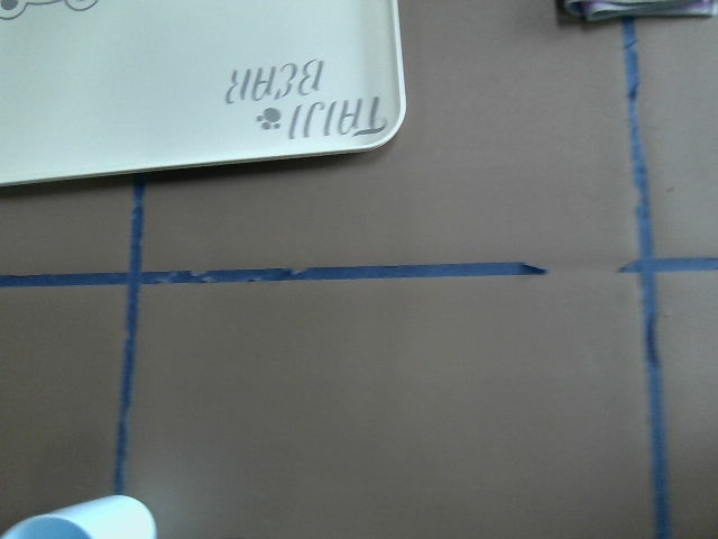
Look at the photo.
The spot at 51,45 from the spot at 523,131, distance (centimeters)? 40.9 centimeters
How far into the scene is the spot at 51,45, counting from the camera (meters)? 0.449 meters
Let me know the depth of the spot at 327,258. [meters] 0.405 meters
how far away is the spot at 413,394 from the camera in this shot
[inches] 15.2 inches
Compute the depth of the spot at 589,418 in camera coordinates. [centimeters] 37.6 centimeters
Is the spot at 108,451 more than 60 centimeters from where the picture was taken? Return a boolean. false
